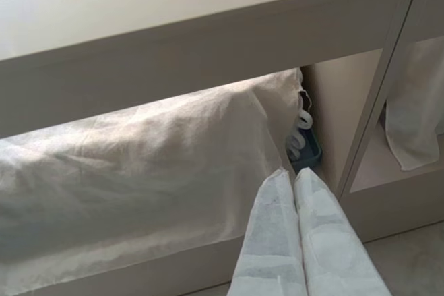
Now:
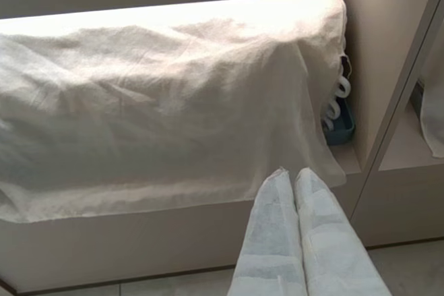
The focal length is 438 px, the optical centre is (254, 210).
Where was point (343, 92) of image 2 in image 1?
[306, 123]
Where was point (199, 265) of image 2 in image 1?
[186, 290]
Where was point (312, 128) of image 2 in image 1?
[279, 165]
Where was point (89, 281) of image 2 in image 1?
out of view
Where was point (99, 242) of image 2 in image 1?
[83, 294]
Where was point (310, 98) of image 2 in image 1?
[273, 137]
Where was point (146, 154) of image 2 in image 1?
[116, 212]
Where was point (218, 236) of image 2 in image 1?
[200, 268]
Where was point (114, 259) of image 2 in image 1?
out of view
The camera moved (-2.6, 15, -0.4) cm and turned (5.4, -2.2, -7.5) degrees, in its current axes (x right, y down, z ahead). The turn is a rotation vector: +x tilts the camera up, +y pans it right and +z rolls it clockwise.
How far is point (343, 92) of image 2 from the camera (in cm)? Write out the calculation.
In image 1: (306, 123)
Lens distortion: small
Corrected for the turn = (306, 123) rotated by (-5.4, 2.2, 7.5) degrees = (330, 173)
Shift in y = 173 - 92 = 81 px
Pixels from centre = 173 - 210 = -37 px
Depth = (focal length · move down - pixels from centre · move ahead) / shift = (438 · 15 - (-37) · (-0.4)) / 81 = (6570 - 14.8) / 81 = 6555.2 / 81 = 80.9 cm
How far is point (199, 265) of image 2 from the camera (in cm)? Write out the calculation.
In image 1: (186, 290)
Lens distortion: small
Corrected for the turn = (186, 290) rotated by (-5.4, 2.2, 7.5) degrees = (189, 324)
Shift in y = 324 - 265 = 59 px
Pixels from centre = 324 - 210 = 114 px
Depth = (focal length · move down - pixels from centre · move ahead) / shift = (438 · 15 - 114 · (-0.4)) / 59 = (6570 - (-45.6)) / 59 = 6615.6 / 59 = 112.1 cm
